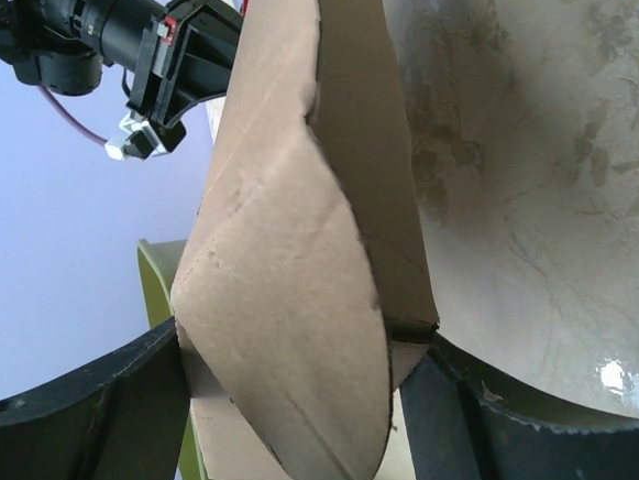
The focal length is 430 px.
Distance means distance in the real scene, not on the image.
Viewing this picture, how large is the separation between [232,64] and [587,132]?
24.0cm

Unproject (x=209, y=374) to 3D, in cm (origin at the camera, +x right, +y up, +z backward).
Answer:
(-3.1, -3.8, -12.1)

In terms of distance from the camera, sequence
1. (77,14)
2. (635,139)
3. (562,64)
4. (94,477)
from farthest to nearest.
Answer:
(77,14), (562,64), (635,139), (94,477)

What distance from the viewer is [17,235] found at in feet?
2.073

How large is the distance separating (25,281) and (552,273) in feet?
2.272

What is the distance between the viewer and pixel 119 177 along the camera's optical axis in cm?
70.0

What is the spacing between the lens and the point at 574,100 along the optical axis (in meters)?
0.218

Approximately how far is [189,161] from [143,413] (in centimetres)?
71.0

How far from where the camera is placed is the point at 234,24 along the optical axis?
1.037 feet

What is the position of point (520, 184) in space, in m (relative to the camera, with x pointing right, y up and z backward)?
(0.120, 0.033, -0.253)

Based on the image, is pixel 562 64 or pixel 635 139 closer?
pixel 635 139

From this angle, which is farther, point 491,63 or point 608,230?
point 491,63

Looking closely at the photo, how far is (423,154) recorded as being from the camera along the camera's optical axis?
1.042 feet

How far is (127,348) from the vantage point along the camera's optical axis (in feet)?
0.335

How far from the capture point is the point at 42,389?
0.252ft

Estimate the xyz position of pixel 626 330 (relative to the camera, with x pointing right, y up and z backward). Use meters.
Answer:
(0.157, -0.046, -0.215)

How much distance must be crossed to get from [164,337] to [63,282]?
651 millimetres

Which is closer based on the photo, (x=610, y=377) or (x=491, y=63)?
(x=610, y=377)

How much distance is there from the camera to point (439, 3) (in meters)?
0.282

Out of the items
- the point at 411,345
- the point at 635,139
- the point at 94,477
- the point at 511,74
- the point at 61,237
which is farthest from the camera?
the point at 61,237

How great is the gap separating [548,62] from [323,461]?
22.9cm

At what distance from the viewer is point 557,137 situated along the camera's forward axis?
0.229 metres

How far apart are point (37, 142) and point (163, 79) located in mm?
452
